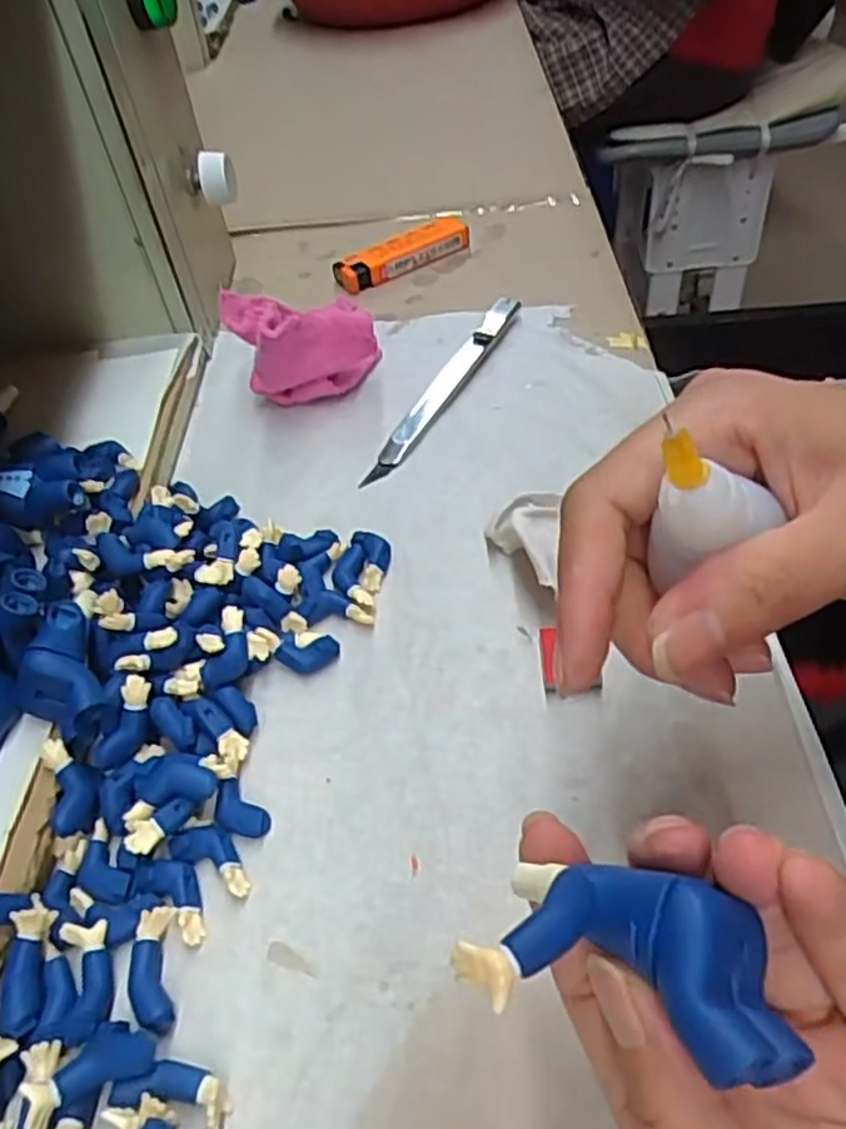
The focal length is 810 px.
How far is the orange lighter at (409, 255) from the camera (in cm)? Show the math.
Endpoints: (335, 283), (468, 226)
Actual size: about 8.2 cm
Apparent size = sqrt((468 - 335)^2 + (283 - 226)^2) = 145 px
Distance = focal length * actual size / apparent size = 810 * 8.2 / 145 = 45.8 cm
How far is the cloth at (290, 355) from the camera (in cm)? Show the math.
Endpoints: (223, 326), (374, 326)
Actual size: about 7.0 cm
Apparent size = 374 - 223 = 151 px
Distance = focal length * actual size / apparent size = 810 * 7.0 / 151 = 37.5 cm
